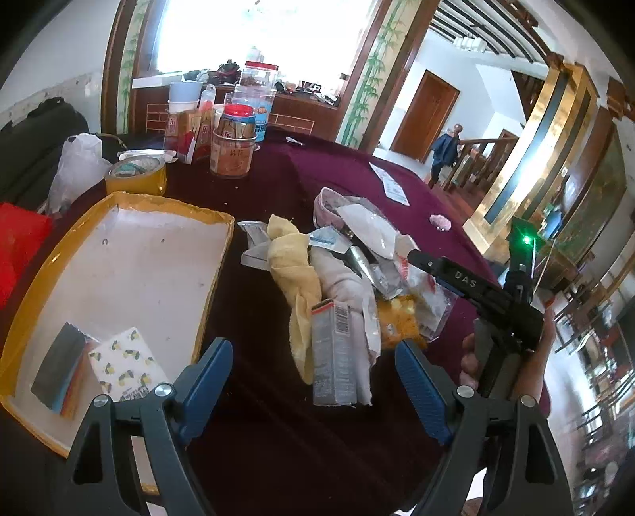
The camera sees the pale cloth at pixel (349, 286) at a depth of twenty-five centimetres.
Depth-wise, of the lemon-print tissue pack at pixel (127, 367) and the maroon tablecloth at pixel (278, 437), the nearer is the lemon-print tissue pack.
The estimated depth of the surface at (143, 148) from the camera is forty centimetres.
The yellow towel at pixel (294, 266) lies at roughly twenty-five centimetres from the camera.
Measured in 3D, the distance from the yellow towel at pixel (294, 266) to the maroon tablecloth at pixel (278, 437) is sixteen centimetres.
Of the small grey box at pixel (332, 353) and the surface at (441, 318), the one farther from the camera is the surface at (441, 318).
